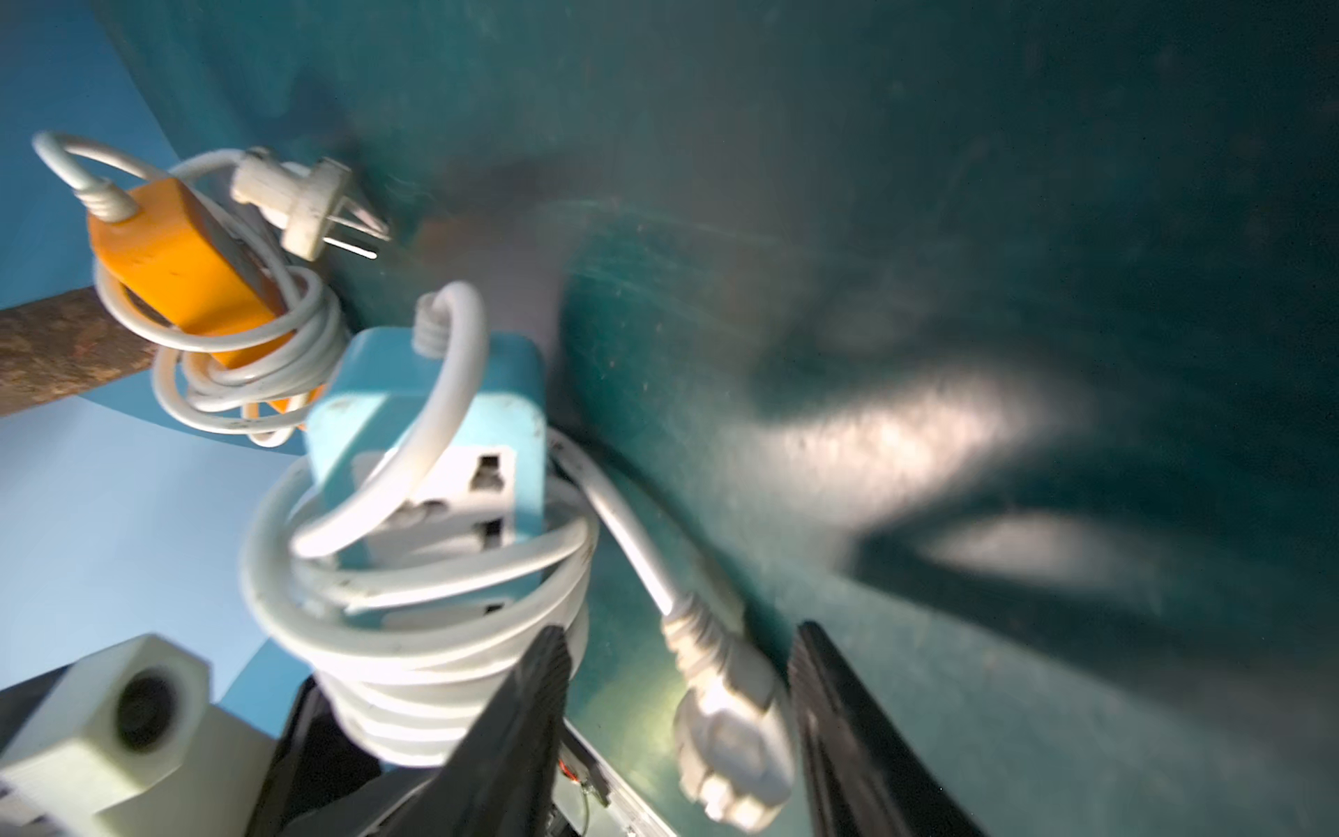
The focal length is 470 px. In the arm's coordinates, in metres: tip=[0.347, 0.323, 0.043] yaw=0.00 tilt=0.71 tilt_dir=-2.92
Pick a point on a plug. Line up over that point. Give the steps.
Plug: pixel (304, 199)
Where the gripper would land: (757, 556)
Gap right in the picture ≈ -0.160 m
Gap up in the picture ≈ 0.058 m
Picture right, in the arm's axes = (cos(yaw), sin(yaw)) = (cos(0.00), sin(0.00)) = (1.000, 0.000)
Picture up, in the arm's axes = (-sin(yaw), cos(yaw)) = (0.000, 1.000)
Move = gap right · picture right + gap up · picture up = -0.160 · (1.000, 0.000) + 0.058 · (0.000, 1.000) = (-0.160, 0.058) m
Goal = tip + move = (0.347, 0.323) + (-0.160, 0.058) = (0.187, 0.381) m
Distance to move = √((-0.160)² + 0.058²) = 0.170 m
Lined up to begin with (within 0.02 m)? 0.170 ≥ 0.02, so no
